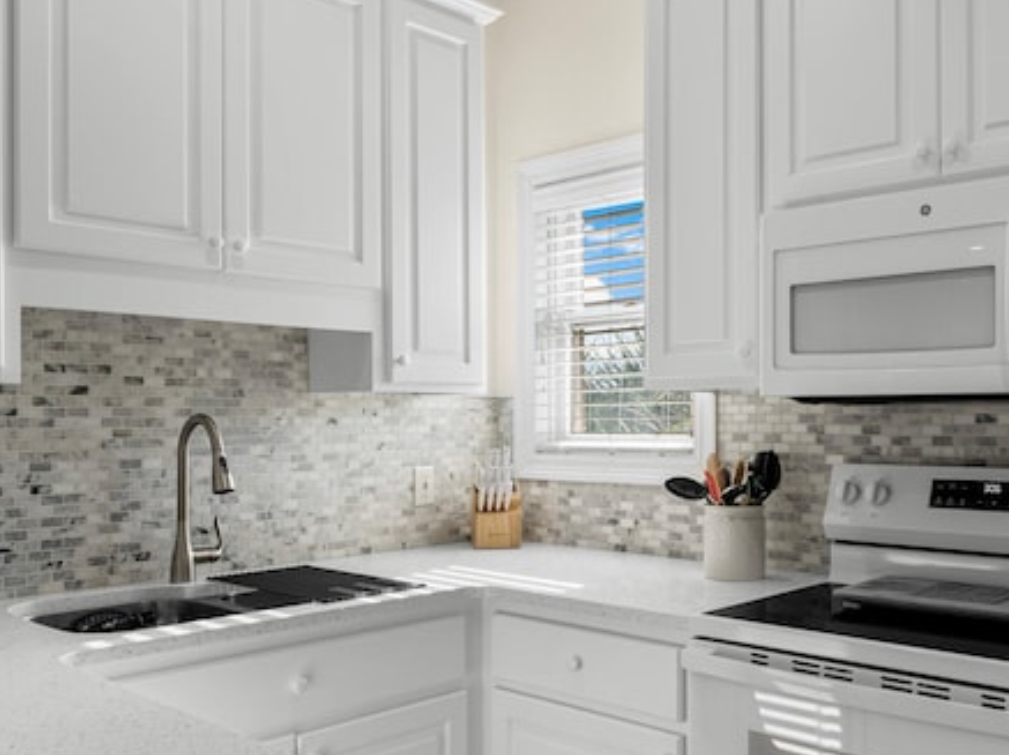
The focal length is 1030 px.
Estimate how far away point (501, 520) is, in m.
3.195
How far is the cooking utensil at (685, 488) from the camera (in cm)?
267.8
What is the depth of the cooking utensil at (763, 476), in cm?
258.8
